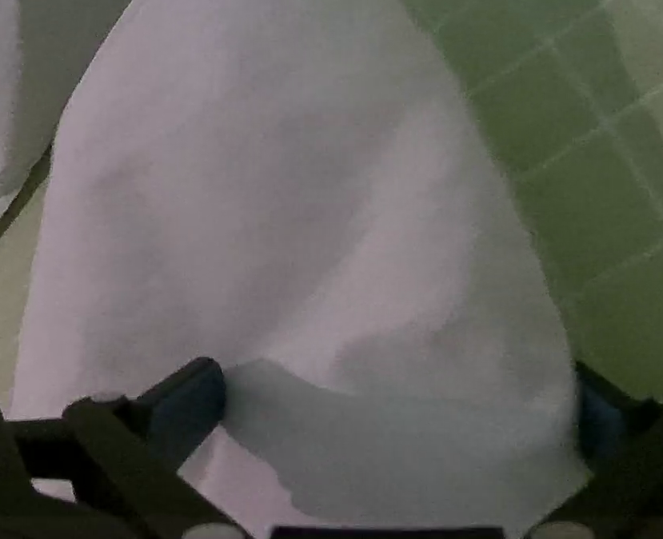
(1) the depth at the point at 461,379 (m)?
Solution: 0.112 m
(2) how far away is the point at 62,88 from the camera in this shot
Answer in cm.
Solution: 44.2 cm
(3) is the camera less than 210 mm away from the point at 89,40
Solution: no
